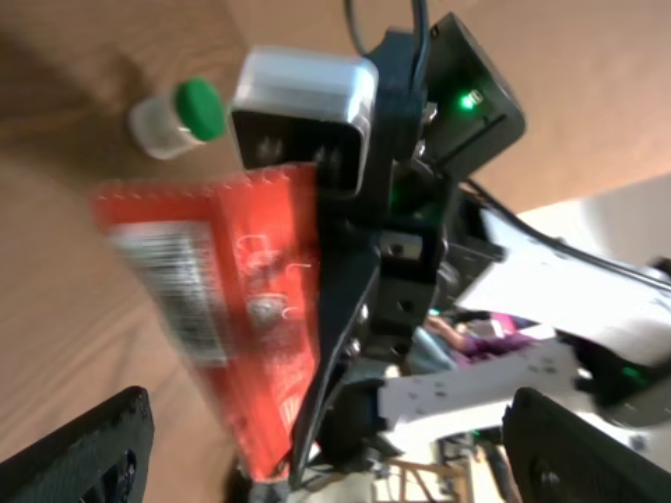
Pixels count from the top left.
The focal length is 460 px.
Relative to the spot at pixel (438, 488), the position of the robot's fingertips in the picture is higher.
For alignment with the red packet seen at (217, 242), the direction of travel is left.
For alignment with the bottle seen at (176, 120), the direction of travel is left.
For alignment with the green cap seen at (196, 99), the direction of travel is left.
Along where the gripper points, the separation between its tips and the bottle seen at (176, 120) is 414 mm.
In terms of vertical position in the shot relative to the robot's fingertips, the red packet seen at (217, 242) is further up.
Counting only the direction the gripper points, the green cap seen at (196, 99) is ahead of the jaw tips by 426 mm.
